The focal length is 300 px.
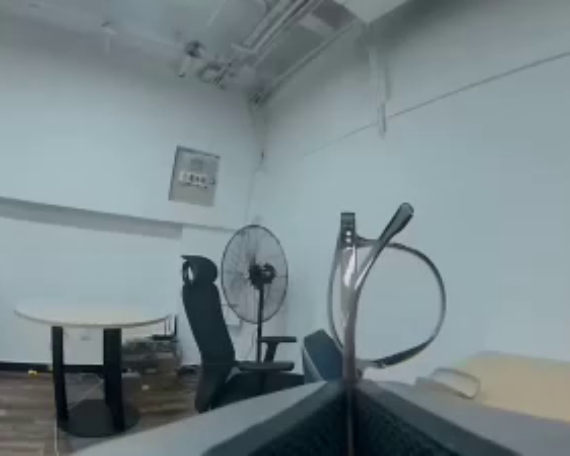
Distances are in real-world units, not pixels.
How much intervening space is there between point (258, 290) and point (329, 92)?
176.1 centimetres

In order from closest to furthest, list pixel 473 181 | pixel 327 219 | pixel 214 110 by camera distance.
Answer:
1. pixel 473 181
2. pixel 327 219
3. pixel 214 110

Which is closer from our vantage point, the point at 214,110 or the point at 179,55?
the point at 179,55

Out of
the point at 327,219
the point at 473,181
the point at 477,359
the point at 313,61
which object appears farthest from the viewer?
the point at 313,61

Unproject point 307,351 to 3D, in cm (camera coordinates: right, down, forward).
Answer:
(7.8, 49.2, 116.6)

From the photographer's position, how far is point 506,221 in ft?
3.776

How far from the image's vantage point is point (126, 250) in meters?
2.718

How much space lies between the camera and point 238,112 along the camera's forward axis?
10.952ft

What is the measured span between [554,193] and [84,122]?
134.62 inches

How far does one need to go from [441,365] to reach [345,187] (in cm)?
132.7

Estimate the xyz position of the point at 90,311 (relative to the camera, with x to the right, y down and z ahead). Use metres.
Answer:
(-1.179, 0.491, 1.714)

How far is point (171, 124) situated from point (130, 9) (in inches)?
45.14

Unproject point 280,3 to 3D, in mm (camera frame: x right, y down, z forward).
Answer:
(-90, -1722, 2045)

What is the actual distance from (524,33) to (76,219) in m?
3.439

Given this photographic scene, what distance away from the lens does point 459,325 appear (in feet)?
4.232

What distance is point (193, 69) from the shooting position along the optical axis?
3010 mm

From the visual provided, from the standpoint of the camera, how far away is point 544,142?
1.012 metres

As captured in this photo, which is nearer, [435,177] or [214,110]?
[435,177]

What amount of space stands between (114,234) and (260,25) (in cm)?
220.2

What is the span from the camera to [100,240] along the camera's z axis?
8.529 feet

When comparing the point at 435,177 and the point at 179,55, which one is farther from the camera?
the point at 179,55

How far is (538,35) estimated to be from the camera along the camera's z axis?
102.0 centimetres

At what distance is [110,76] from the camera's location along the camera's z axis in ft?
8.631
